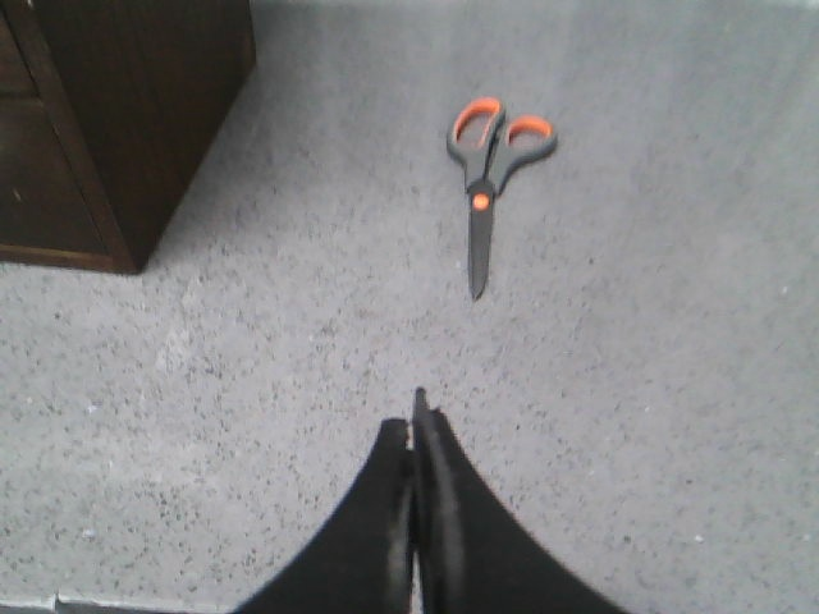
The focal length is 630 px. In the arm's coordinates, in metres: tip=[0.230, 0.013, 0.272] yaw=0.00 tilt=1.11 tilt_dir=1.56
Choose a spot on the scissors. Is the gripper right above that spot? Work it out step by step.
Scissors: at (490, 160)
Going straight down, the gripper lands: below the image
Offset right in the image ≈ 0.058 m
Offset up in the image ≈ 0.315 m
Image right, in the arm's axes = (cos(yaw), sin(yaw)) = (cos(0.00), sin(0.00)) = (1.000, 0.000)
Image up, in the arm's axes = (-sin(yaw), cos(yaw)) = (0.000, 1.000)
Move = offset right × image right + offset up × image up = 0.058 × (1.000, 0.000) + 0.315 × (0.000, 1.000) = (0.058, 0.315) m
New position = tip + move = (0.230, 0.013) + (0.058, 0.315) = (0.288, 0.328) m
Length of the move = √(0.058² + 0.315²) = 0.320 m
Lined up (within 0.02 m)? 0.320 ≥ 0.02, so no
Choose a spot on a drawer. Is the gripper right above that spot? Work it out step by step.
Drawer: at (44, 214)
Going straight down, the gripper lands: below the image
Offset right in the image ≈ -0.189 m
Offset up in the image ≈ 0.197 m
Image right, in the arm's axes = (cos(yaw), sin(yaw)) = (cos(0.00), sin(0.00)) = (1.000, 0.000)
Image up, in the arm's axes = (-sin(yaw), cos(yaw)) = (0.000, 1.000)
Move = offset right × image right + offset up × image up = -0.189 × (1.000, 0.000) + 0.197 × (0.000, 1.000) = (-0.189, 0.197) m
New position = tip + move = (0.230, 0.013) + (-0.189, 0.197) = (0.041, 0.210) m
Length of the move = √((-0.189)² + 0.197²) = 0.273 m
Lined up (within 0.02 m)? 0.273 ≥ 0.02, so no
